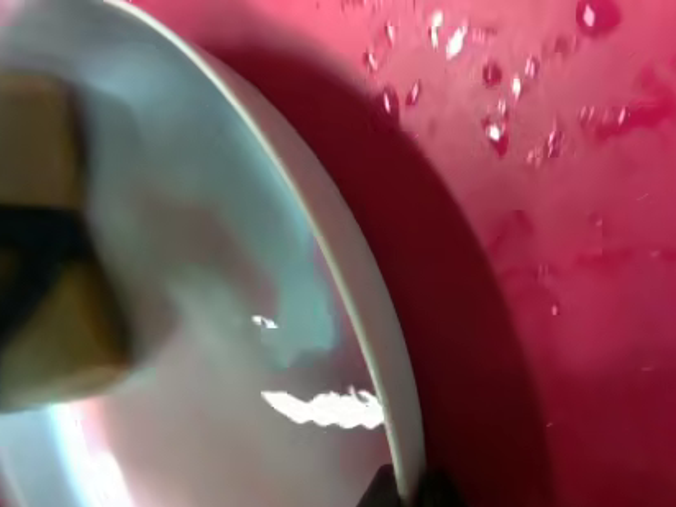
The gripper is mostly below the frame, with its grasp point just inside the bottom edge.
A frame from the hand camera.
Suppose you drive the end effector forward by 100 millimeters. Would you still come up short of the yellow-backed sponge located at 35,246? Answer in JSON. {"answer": false}
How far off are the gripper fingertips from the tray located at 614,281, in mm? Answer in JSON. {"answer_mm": 51}
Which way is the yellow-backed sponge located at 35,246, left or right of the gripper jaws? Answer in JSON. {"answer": "left"}
